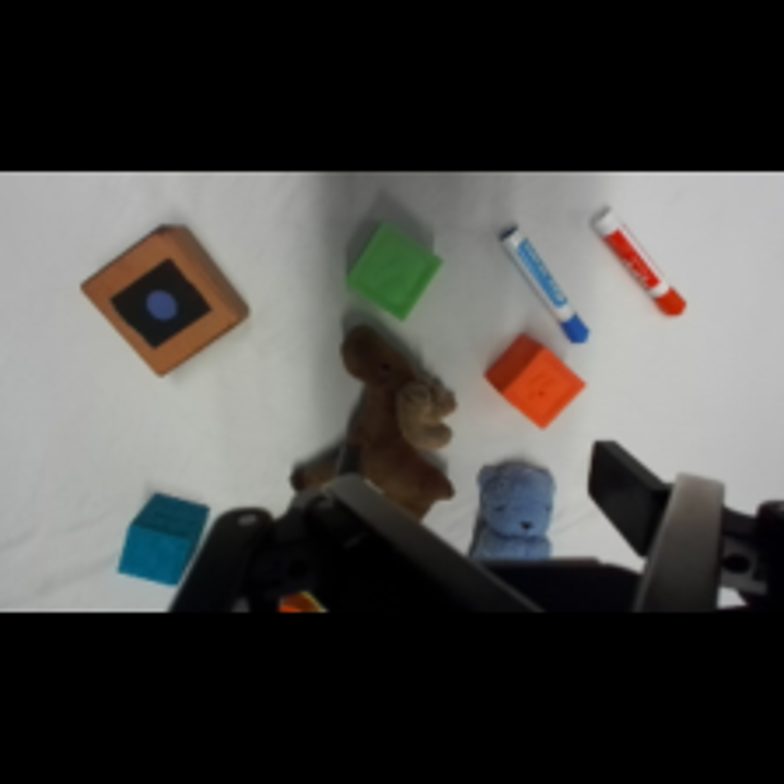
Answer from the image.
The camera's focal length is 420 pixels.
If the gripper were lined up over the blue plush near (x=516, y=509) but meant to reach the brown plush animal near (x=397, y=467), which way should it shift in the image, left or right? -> Left
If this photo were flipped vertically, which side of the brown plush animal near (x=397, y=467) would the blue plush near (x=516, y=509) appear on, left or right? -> Right
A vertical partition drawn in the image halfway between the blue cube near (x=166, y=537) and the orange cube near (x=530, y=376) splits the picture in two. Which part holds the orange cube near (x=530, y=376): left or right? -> Right
